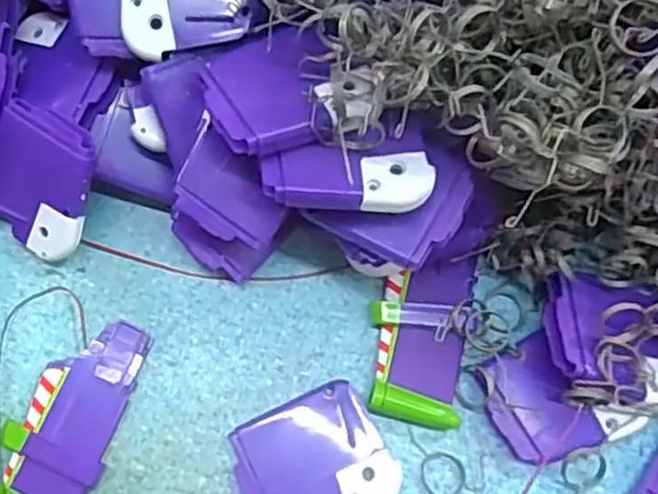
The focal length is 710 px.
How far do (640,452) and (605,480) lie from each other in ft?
0.065

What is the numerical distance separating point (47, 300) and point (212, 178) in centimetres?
9.9

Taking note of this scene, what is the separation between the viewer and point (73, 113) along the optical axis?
29.4 centimetres

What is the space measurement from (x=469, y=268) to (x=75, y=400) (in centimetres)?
18.3

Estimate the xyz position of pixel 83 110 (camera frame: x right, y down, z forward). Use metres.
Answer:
(-0.107, -0.059, 0.296)

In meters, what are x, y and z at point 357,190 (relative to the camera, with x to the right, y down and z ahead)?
(0.009, -0.021, 0.263)

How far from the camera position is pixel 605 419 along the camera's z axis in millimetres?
315

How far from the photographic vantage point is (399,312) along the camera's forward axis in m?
0.317

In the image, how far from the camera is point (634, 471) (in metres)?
0.321

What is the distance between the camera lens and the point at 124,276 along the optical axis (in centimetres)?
31.8

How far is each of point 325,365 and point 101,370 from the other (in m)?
0.097

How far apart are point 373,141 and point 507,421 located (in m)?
0.135

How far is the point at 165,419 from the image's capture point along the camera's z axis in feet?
0.996

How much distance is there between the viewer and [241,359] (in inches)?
12.39

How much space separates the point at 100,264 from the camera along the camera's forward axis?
318mm

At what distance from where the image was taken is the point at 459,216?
0.913ft

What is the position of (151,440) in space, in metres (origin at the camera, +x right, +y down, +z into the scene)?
(-0.077, 0.082, 0.301)

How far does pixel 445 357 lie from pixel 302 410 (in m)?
0.066
